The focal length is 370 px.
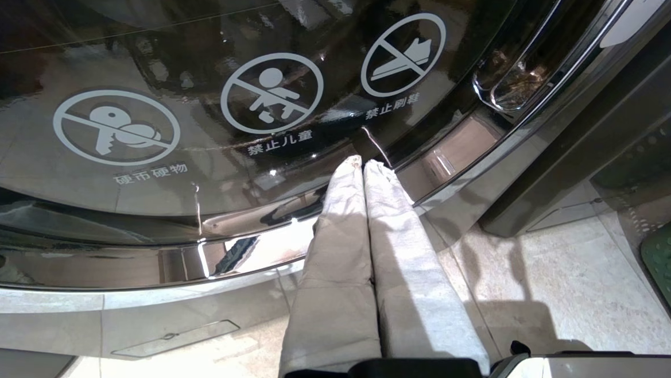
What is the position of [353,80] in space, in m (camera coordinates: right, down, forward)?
(0.009, -0.059, 0.206)

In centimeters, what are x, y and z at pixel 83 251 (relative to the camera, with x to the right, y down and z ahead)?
(-17.2, 4.3, 24.8)

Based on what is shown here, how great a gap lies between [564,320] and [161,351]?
28.45 inches

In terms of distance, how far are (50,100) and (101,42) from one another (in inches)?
1.44

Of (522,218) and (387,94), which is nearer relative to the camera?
(387,94)

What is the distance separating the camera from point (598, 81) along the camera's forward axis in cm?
31.9

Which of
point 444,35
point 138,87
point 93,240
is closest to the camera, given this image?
point 138,87

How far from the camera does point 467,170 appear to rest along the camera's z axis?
0.333m

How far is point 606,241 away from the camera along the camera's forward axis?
78.1 cm

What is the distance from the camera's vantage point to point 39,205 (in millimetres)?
200

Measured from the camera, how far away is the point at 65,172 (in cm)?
18.6

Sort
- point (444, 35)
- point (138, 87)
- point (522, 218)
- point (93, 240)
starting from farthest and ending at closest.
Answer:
point (522, 218) > point (93, 240) > point (444, 35) > point (138, 87)

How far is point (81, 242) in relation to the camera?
241 millimetres

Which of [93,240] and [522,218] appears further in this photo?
[522,218]

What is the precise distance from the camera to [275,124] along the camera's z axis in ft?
0.687

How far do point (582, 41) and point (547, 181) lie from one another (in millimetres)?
369

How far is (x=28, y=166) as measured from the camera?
0.177 m

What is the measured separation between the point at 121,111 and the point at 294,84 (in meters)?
0.081

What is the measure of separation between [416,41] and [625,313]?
2.548 feet

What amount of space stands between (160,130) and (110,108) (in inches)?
0.99

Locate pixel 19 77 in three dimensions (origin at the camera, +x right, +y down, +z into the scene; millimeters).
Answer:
(-121, -42, 140)

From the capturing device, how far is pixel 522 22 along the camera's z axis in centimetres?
24.3
